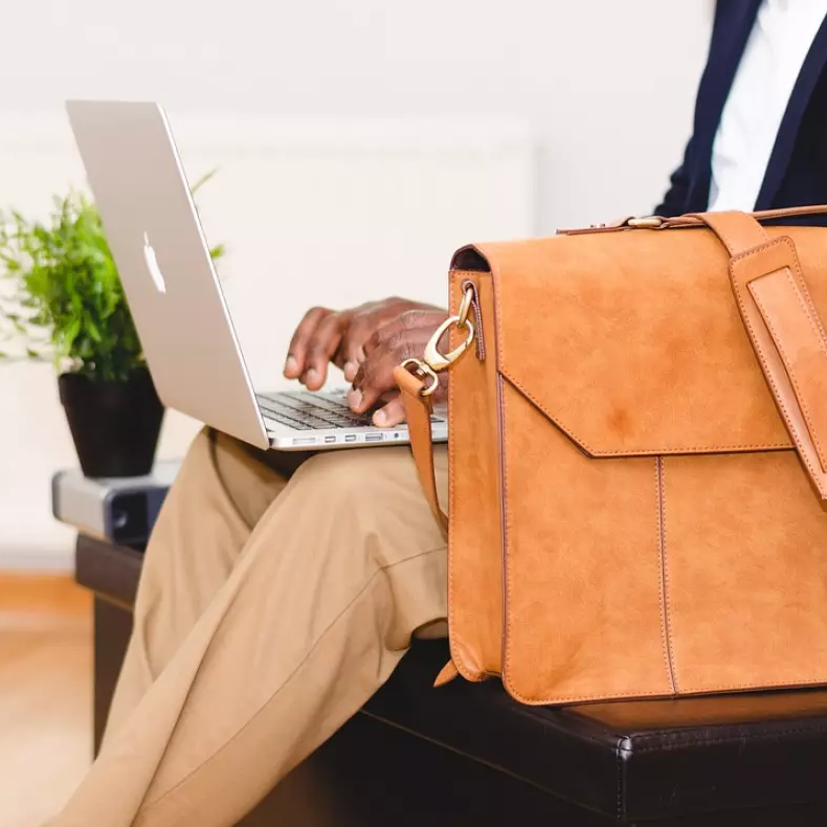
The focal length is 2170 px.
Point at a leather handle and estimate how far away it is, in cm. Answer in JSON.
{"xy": [761, 217], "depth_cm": 124.5}
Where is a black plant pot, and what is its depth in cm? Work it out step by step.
Pixel: (112, 423)
Edges: (79, 374), (142, 474)
Size in pixels = sqrt((142 - 79)**2 + (474 - 374)**2) = 118 px
True size ~ 10.4 cm
Distance = focal length * true size / size in pixels = 2170 * 10.4 / 118 = 191.3 cm
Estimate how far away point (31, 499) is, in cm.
246.1
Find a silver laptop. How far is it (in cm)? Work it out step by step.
Pixel: (192, 291)
Edges: (70, 103), (293, 449)
Size in pixels = sqrt((293 - 70)**2 + (449 - 103)**2) = 412 px
True size ~ 27.4 cm
Distance = focal length * true size / size in pixels = 2170 * 27.4 / 412 = 144.3 cm
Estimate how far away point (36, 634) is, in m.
2.55
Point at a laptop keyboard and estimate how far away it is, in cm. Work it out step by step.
Pixel: (313, 410)
Edges: (259, 404), (443, 420)
Size in pixels = sqrt((443 - 259)**2 + (420 - 404)**2) = 185 px
True size ~ 12.7 cm
Distance = focal length * true size / size in pixels = 2170 * 12.7 / 185 = 149.0 cm
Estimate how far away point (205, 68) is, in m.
2.56
